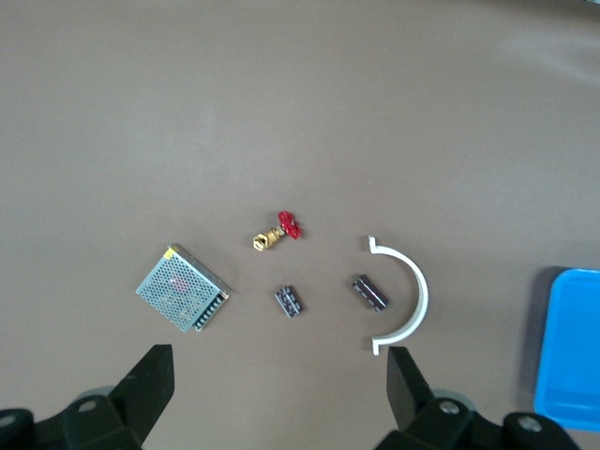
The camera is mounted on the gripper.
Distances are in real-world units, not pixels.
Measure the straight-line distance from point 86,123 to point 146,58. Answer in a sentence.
In the real scene, point 86,123 and point 146,58 are separated by 153 mm, point to point.

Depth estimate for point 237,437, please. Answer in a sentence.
From the lens, point 237,437 is about 657 mm away.

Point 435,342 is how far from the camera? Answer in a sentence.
Measured from the camera, point 435,342 is 623 mm away.

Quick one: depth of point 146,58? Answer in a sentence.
Point 146,58 sits 611 mm from the camera.

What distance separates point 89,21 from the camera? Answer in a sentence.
The estimated depth of point 89,21 from the camera is 611 mm.

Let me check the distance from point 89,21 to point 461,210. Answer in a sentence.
The straight-line distance between point 89,21 and point 461,210 is 704 mm.

